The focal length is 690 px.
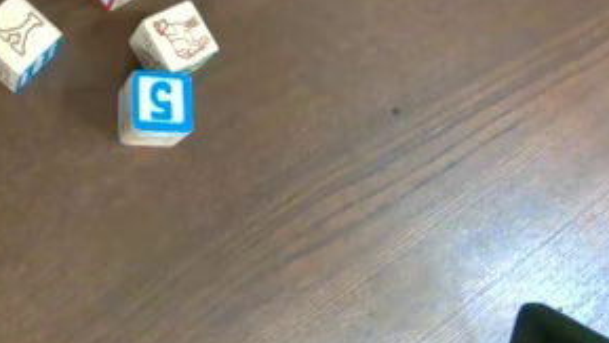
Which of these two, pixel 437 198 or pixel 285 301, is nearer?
pixel 285 301

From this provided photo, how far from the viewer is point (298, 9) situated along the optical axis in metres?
0.405

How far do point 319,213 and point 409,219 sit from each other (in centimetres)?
5.7

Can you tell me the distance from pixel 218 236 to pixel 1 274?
109 millimetres

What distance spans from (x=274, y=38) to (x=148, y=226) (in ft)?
0.434

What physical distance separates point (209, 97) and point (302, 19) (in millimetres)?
80

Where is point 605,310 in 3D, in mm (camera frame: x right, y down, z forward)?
(177, 82, 460)

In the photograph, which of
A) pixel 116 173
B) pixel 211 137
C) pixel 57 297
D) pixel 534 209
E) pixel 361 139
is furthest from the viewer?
pixel 534 209

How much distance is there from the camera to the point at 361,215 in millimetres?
396

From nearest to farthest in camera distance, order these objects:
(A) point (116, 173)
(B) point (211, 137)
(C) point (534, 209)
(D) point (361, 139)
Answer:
(A) point (116, 173) → (B) point (211, 137) → (D) point (361, 139) → (C) point (534, 209)

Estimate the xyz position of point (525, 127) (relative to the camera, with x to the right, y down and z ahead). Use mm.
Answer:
(137, -29, 463)

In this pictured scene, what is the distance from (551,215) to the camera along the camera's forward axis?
457 mm

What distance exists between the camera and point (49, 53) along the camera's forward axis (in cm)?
31.5

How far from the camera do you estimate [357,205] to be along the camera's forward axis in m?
0.396

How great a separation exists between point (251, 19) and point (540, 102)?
0.203 m

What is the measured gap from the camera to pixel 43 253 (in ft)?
1.026

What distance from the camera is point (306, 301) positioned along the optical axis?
371mm

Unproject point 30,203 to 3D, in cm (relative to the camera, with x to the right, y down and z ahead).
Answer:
(-13.1, 1.6, 31.4)

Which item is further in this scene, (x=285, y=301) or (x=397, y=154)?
(x=397, y=154)

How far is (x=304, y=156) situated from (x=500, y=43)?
0.170m

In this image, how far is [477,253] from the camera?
0.426 m

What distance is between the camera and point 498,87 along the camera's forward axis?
461mm

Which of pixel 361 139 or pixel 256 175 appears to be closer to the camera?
pixel 256 175
